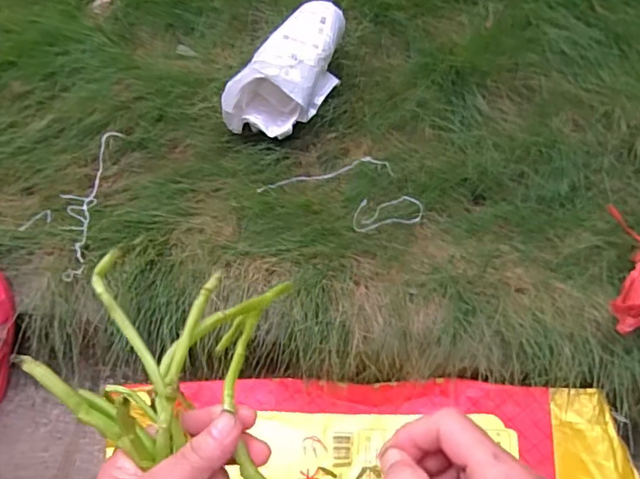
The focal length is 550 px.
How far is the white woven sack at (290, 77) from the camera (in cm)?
98.2
